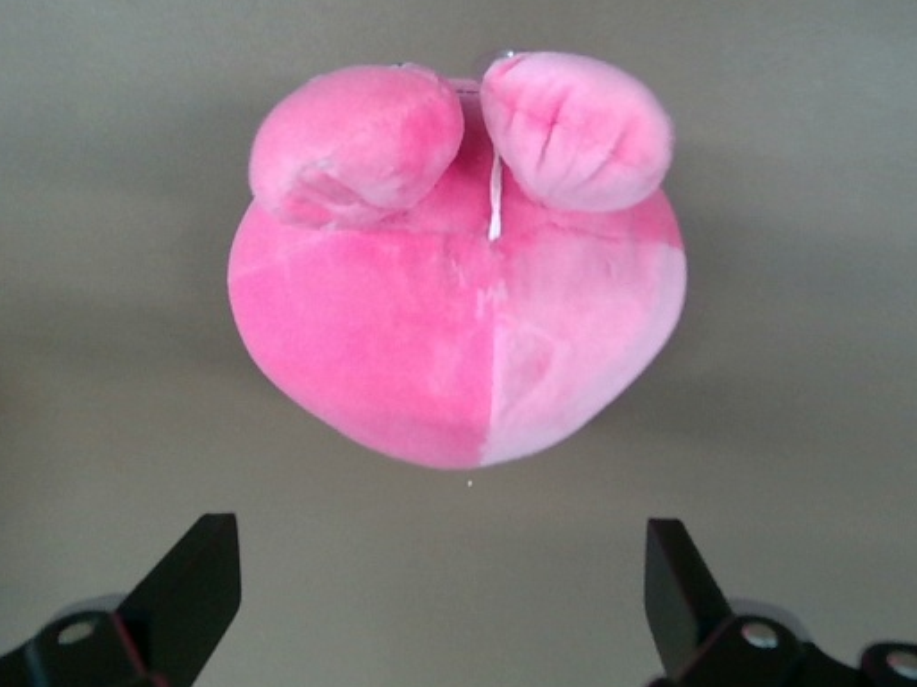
Input: vertical offset, wrist-cam image, gripper line to the toy at (454, 299)
(in mm)
Output: up: 48
Input: Measured only along the gripper's pointing direction, how far away from the fingertips is the toy at (454, 299)? (in mm) Digits only.
Output: 60
